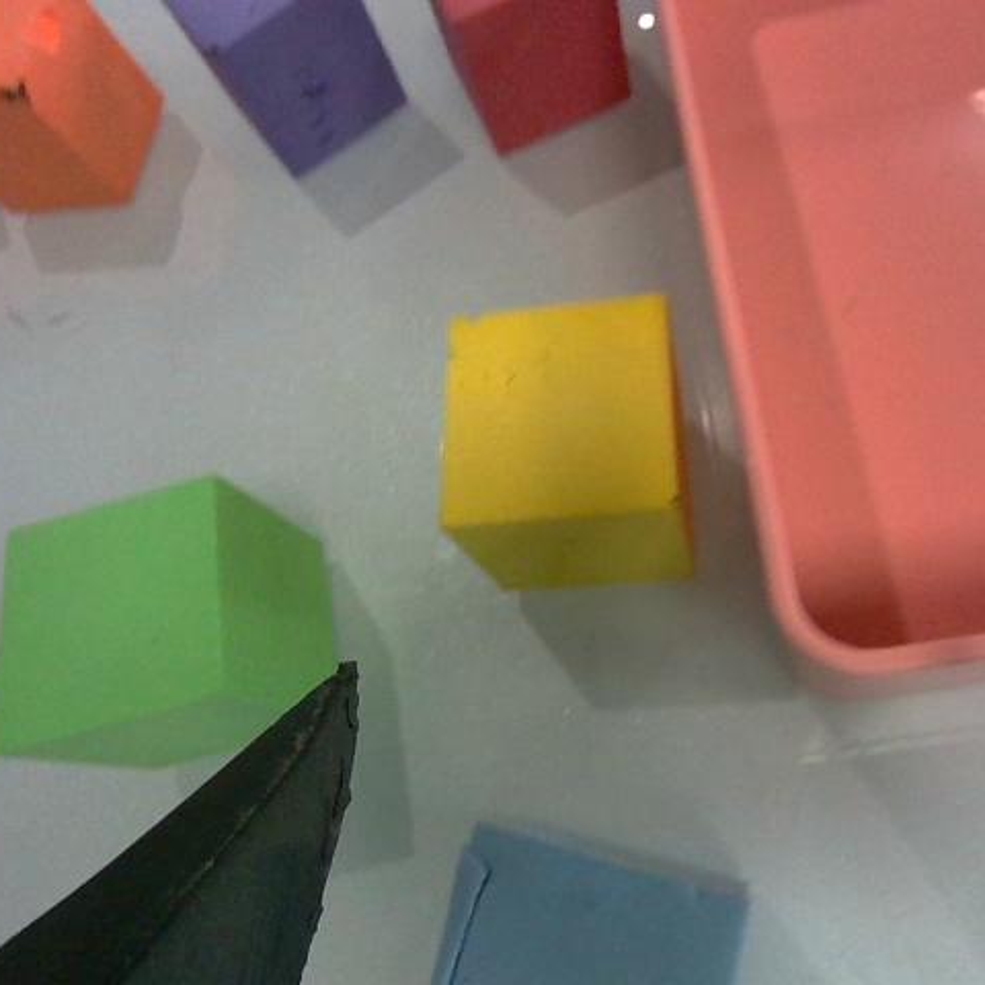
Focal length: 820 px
> How much more must the gripper move forward for its fingers to be level with the pink bin @ (x=768, y=514)? In mm, please.
50
> I need to line up with the green cube @ (x=154, y=614). How far sideways? In mm, please.
left 119
> In image terms, is the pink bin @ (x=768, y=514) left of the end effector?
no
> Given the gripper's current pointing direction, how far ahead of the fingertips is the yellow cube @ (x=561, y=436)? In mm, please.
112
